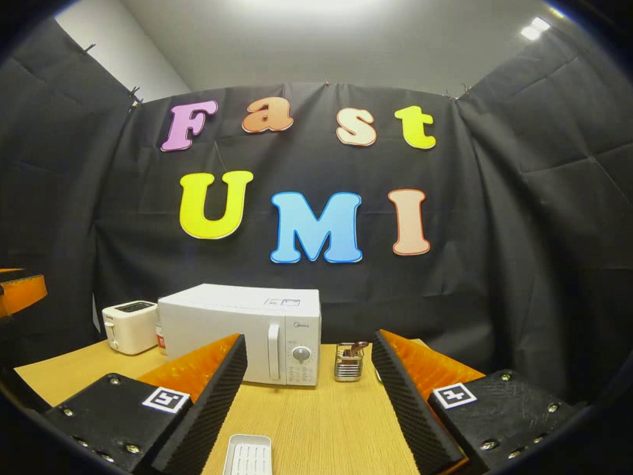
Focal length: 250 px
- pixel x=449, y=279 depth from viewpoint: 922 millimeters
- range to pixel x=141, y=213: 917 millimeters
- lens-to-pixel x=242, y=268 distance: 927 millimeters
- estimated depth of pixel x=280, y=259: 937 millimeters
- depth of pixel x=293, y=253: 942 millimeters
